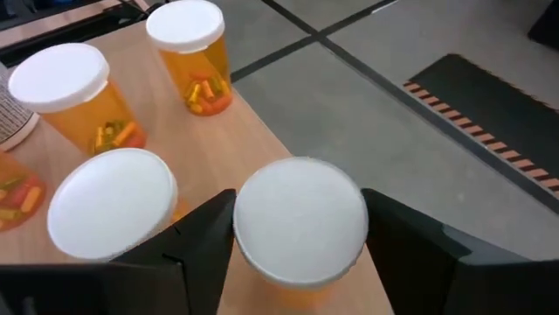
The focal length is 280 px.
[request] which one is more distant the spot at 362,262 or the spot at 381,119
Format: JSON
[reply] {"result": "spot at 381,119"}
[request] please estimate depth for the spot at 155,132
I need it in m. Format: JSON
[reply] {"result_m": 0.204}
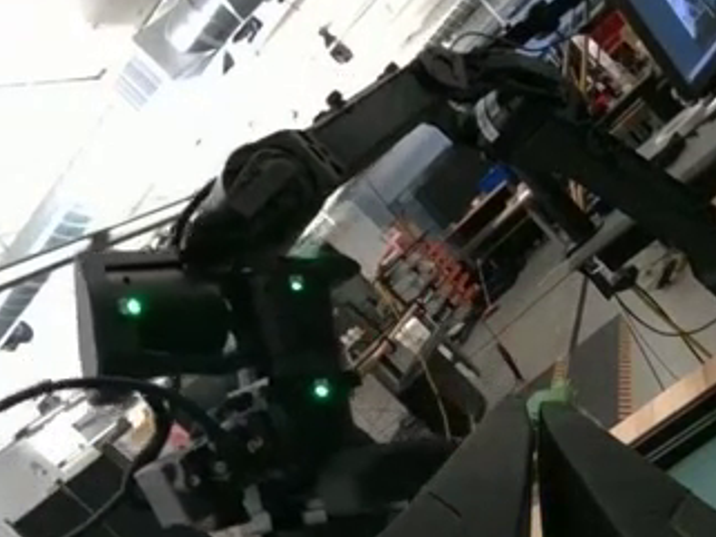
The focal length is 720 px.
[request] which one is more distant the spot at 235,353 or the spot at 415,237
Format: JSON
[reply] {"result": "spot at 415,237"}
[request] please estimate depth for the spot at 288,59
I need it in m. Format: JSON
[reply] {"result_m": 4.554}
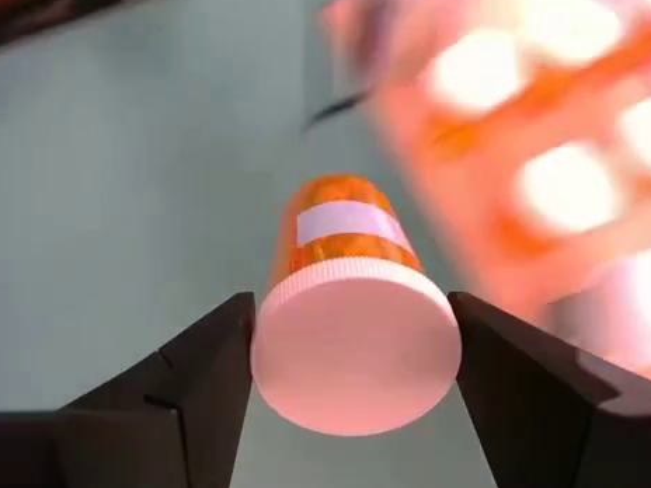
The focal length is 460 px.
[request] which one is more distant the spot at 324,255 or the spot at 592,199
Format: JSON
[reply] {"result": "spot at 592,199"}
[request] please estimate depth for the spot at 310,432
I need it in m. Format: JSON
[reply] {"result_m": 0.384}
